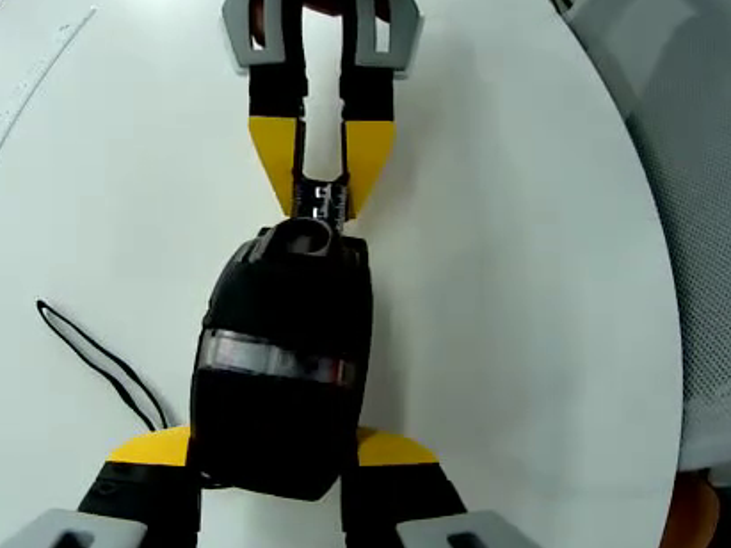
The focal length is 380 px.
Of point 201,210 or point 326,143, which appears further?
point 326,143

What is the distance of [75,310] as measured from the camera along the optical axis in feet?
0.548

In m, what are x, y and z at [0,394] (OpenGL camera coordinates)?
(-0.218, -0.081, -0.141)

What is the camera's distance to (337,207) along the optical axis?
15.7 cm

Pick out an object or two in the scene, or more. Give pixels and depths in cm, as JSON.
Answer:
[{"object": "tape measure", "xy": [280, 360], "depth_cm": 8.7}]

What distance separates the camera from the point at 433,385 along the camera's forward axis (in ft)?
0.559

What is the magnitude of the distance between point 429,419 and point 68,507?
19.7 cm

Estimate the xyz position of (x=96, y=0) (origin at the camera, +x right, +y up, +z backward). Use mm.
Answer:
(-341, 378, -310)

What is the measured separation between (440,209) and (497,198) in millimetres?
38

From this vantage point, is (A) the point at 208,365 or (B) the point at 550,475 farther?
(B) the point at 550,475

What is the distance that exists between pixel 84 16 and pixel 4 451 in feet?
1.620

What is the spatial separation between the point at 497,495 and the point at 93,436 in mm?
205

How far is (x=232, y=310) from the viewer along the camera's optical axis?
0.089 meters

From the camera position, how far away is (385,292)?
18.5cm

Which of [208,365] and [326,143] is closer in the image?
[208,365]

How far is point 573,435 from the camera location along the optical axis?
16.4 centimetres

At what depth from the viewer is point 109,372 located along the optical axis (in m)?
0.158

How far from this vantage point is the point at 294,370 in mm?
87
